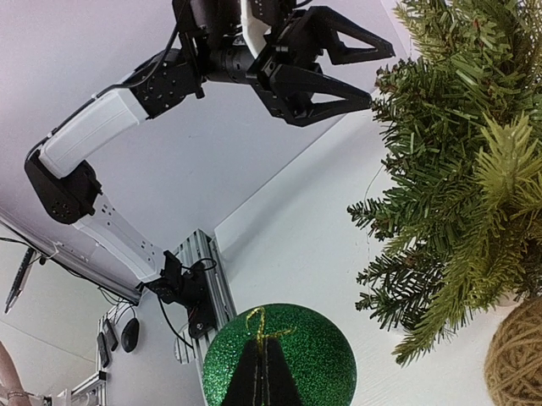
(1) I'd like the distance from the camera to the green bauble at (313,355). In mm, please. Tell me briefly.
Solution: The green bauble at (313,355) is at a depth of 110 mm.
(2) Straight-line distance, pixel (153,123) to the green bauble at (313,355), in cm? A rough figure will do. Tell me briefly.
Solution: The estimated distance from the green bauble at (313,355) to pixel (153,123) is 59 cm.
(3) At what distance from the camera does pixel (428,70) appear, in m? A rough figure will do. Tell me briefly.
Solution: In camera coordinates, pixel (428,70) has a depth of 0.13 m.
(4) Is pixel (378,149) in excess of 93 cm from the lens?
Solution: Nope
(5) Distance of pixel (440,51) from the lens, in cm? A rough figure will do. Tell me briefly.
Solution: From the viewpoint of this photo, pixel (440,51) is 12 cm away.
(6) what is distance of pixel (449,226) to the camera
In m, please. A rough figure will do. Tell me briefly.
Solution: From the viewpoint of this photo, pixel (449,226) is 0.12 m away.
